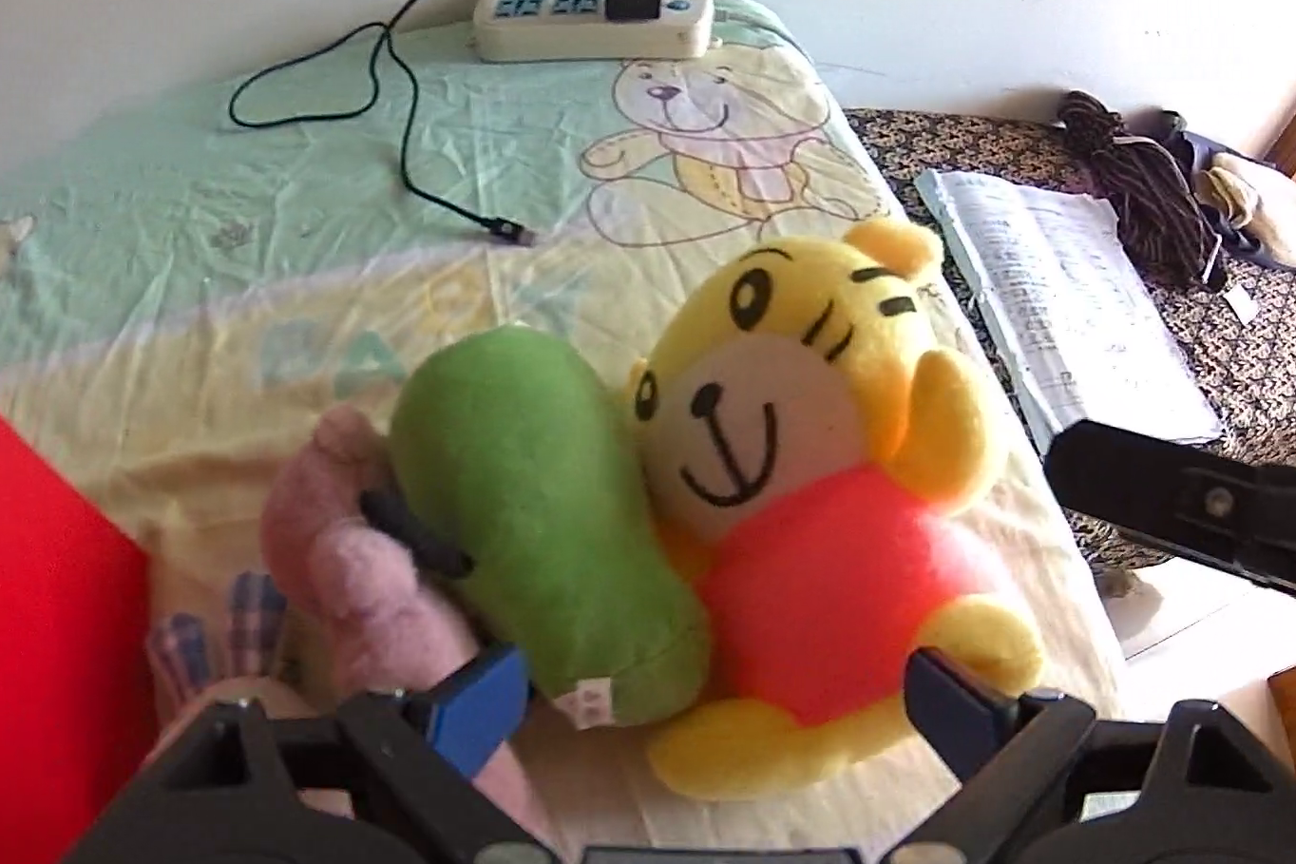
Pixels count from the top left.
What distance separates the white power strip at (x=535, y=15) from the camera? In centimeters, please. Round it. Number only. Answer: 39
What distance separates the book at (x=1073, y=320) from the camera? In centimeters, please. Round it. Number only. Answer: 51
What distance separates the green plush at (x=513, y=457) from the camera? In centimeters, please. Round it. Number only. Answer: 19
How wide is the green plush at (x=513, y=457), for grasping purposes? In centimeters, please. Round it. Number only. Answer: 6
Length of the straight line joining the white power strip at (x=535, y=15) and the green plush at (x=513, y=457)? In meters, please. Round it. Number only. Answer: 0.37
